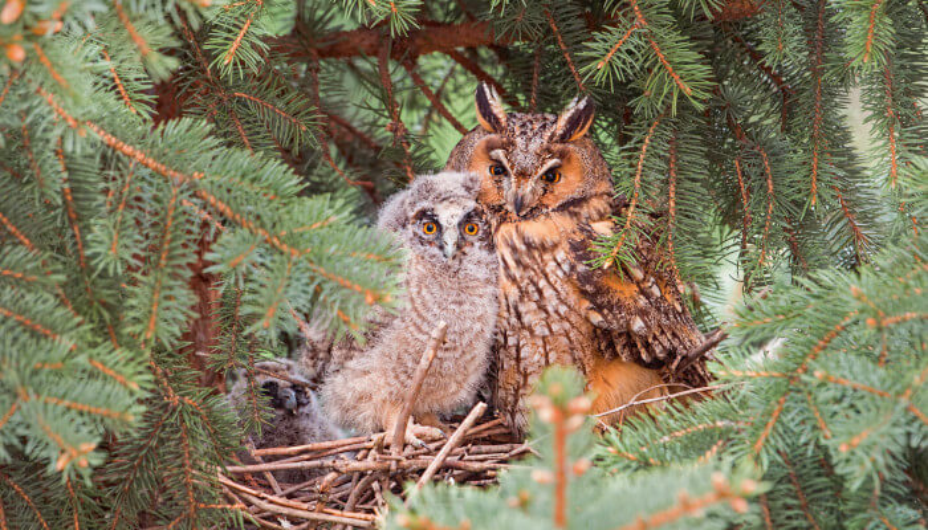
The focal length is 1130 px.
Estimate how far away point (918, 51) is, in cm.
86.5
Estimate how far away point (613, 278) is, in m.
0.964
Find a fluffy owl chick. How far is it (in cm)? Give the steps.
Position in the image: (424, 302)
Edge pixels: (382, 429), (472, 175)
Size in pixels = √((472 - 382)² + (429 - 175)²) = 269 px
Actual size ≈ 22.7 cm
Depth = focal length × actual size / size in pixels = 1130 × 22.7 / 269 = 95.4 cm
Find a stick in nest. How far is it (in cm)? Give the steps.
Position in the image: (416, 386)
Edge pixels: (391, 452), (443, 321)
Size in pixels = √((443 - 391)² + (452 - 321)²) = 141 px
Actual size ≈ 10.3 cm
Depth = focal length × actual size / size in pixels = 1130 × 10.3 / 141 = 82.5 cm
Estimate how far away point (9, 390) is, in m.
0.634
